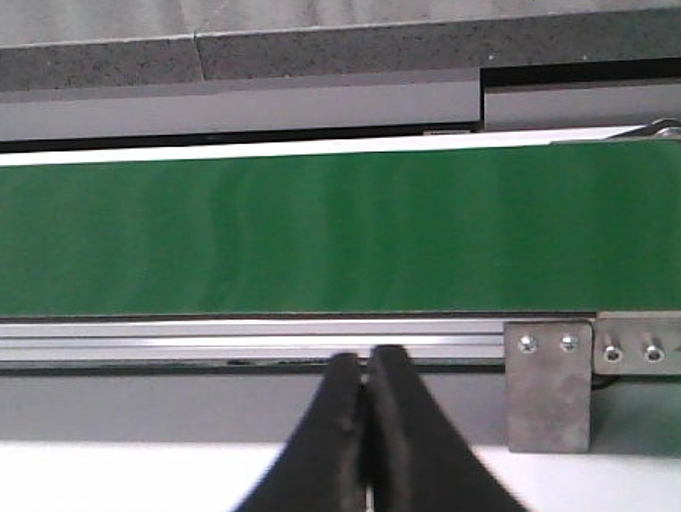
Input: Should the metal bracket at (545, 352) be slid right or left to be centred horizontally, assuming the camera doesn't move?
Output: Left
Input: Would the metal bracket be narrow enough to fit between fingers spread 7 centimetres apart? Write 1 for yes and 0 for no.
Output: 1
